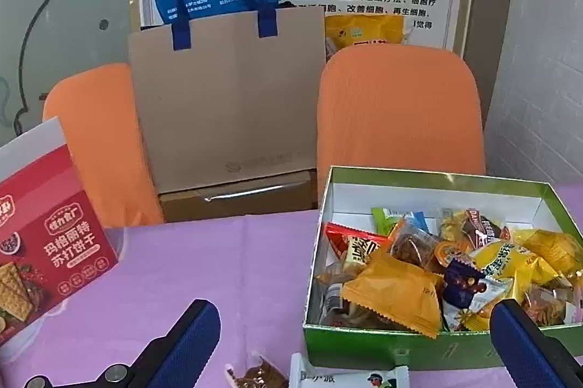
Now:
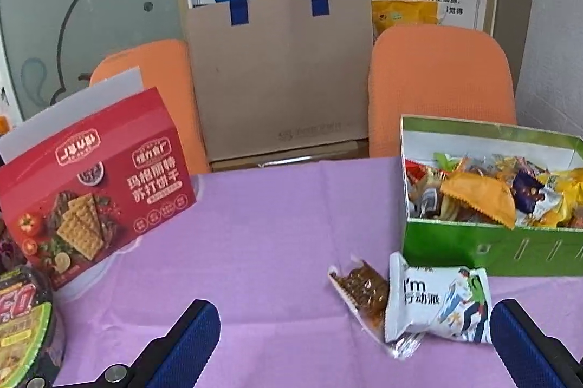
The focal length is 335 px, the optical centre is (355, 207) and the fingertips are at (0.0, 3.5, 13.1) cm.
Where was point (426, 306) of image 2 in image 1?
out of view
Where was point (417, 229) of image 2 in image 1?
[316, 335]
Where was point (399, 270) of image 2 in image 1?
[298, 376]
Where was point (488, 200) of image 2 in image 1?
[405, 304]
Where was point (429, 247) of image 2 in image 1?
[338, 346]
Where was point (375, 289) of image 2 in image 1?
out of view
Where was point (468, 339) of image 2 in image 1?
out of view
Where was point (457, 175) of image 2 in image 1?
[375, 262]
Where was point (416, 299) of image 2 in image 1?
out of view
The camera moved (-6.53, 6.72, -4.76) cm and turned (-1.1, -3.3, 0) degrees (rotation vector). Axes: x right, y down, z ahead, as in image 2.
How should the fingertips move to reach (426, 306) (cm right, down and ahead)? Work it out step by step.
Match in image 1: out of view, so can't triangulate
Estimated depth ≈ 23.7 cm
Right of the camera ≈ 5.3 cm
Down from the camera ≈ 7.4 cm
Offset = (right, down, depth) - fingertips = (5.3, 7.4, 23.7) - (0.0, 3.5, 13.1) = (5.3, 3.9, 10.6) cm
Between the fingers? no
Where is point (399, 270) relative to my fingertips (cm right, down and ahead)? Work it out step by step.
Match in image 1: (298, 376)
Lens distortion: too large to triangulate
Estimated depth ≈ 27.2 cm
Right of the camera ≈ 3.7 cm
Down from the camera ≈ 5.2 cm
Offset = (right, down, depth) - fingertips = (3.7, 5.2, 27.2) - (0.0, 3.5, 13.1) = (3.7, 1.7, 14.1) cm
Between the fingers? no
